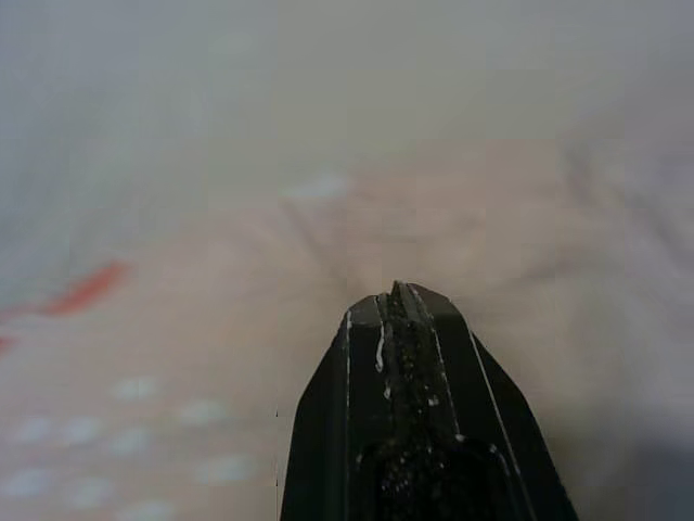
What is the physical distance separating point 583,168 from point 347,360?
0.343ft

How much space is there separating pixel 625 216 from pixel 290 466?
10.9 cm

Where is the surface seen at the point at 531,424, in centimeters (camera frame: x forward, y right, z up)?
(6.2, 2.6, -2.3)

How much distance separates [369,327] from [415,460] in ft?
0.080

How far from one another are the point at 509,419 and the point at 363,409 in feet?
0.068

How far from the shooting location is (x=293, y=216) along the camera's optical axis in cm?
20.1

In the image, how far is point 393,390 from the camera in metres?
0.065

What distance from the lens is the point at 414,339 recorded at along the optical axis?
2.85 inches

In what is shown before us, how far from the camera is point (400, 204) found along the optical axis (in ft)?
0.540

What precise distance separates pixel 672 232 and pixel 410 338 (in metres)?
0.083

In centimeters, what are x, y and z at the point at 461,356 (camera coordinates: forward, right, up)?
(7.0, 1.8, -1.5)

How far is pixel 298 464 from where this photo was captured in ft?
0.199

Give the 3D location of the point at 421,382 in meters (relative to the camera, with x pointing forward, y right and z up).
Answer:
(0.066, 0.011, -0.018)

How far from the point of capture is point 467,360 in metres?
0.069

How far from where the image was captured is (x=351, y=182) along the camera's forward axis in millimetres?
187

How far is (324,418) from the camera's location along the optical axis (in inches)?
2.53

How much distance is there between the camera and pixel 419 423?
0.199ft
